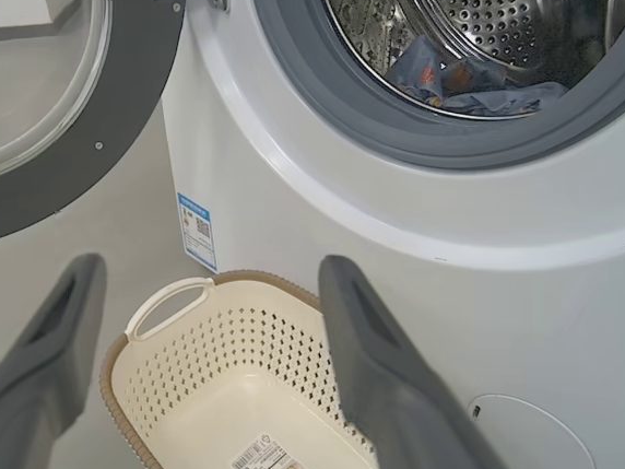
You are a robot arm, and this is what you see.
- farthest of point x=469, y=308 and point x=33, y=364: point x=469, y=308
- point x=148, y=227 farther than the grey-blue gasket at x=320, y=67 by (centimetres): 34.0
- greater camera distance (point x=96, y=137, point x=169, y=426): point x=169, y=426
